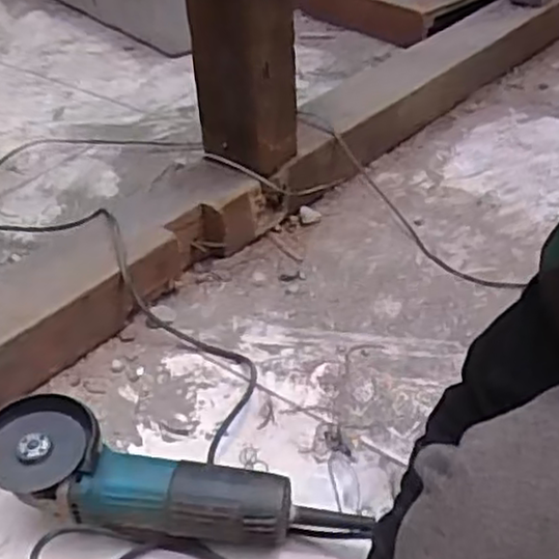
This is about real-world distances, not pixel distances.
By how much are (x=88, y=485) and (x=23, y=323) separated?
214 mm

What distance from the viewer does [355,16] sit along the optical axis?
158.5 cm

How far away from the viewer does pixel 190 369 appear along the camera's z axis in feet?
2.720

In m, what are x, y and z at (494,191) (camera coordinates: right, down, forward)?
(0.305, -0.125, 1.069)

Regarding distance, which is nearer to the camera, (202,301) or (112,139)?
(202,301)

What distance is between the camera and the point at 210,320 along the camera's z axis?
34.90 inches

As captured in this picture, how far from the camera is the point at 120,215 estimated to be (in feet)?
3.005

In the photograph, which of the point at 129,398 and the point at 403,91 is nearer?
the point at 129,398

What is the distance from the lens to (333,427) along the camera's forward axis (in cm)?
75.6

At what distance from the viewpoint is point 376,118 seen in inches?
43.62

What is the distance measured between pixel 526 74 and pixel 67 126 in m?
0.808

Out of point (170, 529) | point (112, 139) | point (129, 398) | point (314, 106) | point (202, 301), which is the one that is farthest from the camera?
point (112, 139)

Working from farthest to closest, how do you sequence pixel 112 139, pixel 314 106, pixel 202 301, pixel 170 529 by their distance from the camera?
pixel 112 139
pixel 314 106
pixel 202 301
pixel 170 529

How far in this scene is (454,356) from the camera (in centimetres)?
82.2

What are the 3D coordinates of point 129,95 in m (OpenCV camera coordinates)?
(-0.275, -0.335, 1.373)

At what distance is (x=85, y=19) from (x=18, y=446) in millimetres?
1289

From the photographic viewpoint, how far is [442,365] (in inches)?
32.07

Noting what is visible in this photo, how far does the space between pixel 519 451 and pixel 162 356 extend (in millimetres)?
654

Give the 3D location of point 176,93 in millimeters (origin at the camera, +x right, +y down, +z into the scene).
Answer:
(-189, -342, 1383)

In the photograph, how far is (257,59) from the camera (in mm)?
903

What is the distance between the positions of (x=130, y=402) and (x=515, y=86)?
0.900 metres

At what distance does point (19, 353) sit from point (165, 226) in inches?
9.10
